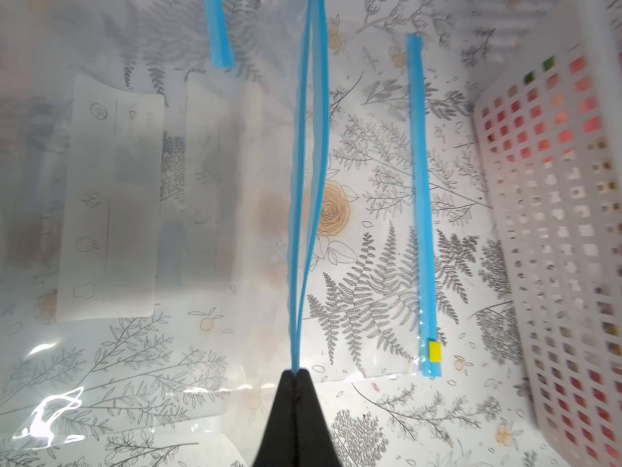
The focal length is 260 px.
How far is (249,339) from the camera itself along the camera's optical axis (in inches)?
6.95

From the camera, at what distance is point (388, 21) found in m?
0.230

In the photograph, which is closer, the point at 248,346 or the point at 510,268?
the point at 248,346

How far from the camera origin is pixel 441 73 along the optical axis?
0.240 metres

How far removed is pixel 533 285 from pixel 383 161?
5.44 inches

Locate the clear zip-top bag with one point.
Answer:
(294, 226)

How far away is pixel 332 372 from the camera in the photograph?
191mm

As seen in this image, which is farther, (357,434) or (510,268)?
(510,268)

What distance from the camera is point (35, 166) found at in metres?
0.149

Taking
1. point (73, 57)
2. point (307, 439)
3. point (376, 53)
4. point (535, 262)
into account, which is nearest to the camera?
point (307, 439)

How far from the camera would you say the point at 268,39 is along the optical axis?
198 millimetres

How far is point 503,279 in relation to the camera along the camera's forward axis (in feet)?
0.784

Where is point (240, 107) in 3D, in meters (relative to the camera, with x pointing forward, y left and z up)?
(0.188, 0.052, 0.086)

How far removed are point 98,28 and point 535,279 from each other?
0.346 m

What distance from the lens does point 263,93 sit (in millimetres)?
194

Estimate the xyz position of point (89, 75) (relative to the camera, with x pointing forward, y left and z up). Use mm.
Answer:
(162, 147, 98)

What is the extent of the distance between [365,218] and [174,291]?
146 mm

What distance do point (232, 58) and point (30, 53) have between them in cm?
12.7
